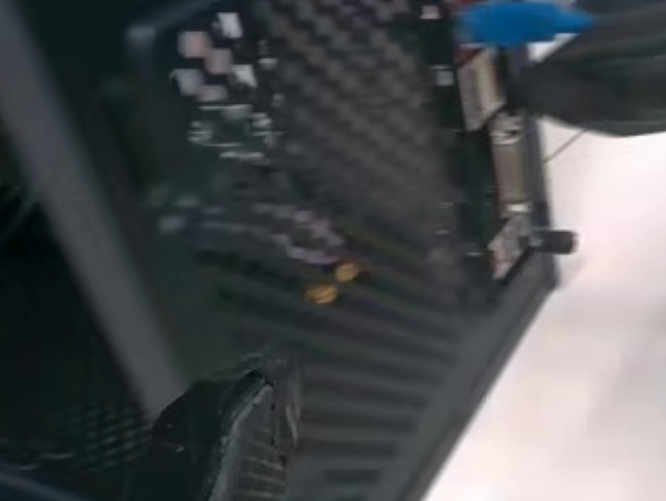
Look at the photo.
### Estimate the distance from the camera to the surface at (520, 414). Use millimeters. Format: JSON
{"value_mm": 276}

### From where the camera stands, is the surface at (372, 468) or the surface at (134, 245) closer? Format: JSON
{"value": "surface at (134, 245)"}

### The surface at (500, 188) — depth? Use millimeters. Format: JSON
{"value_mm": 284}

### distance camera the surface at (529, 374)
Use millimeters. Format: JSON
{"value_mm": 291}

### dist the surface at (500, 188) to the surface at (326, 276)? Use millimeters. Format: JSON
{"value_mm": 102}

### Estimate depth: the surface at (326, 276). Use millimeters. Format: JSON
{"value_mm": 206}

